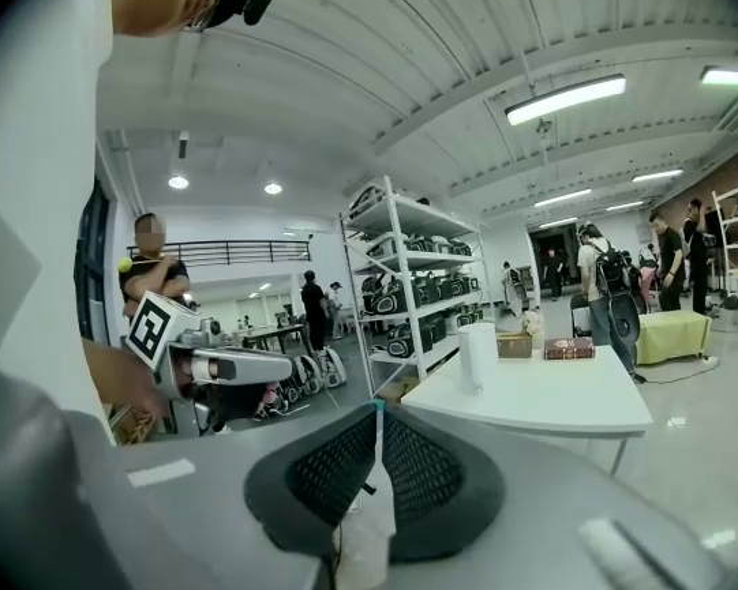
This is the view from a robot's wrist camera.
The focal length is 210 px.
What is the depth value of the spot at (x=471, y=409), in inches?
Roughly 22.5 in.
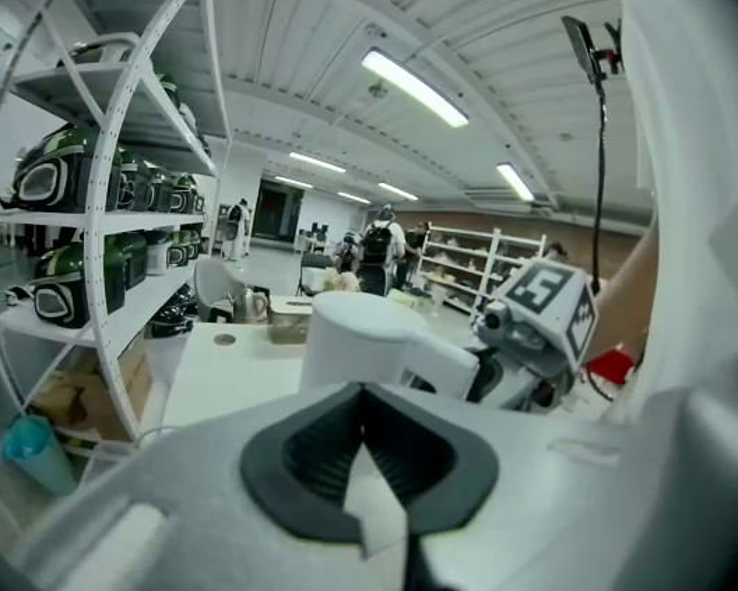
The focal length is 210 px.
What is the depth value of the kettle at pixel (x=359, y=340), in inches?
Roughly 7.2 in.
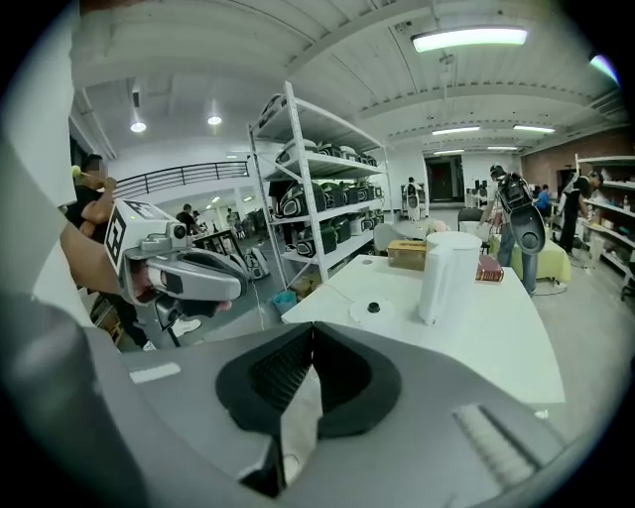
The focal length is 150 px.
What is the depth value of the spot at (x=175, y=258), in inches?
Roughly 5.1 in.
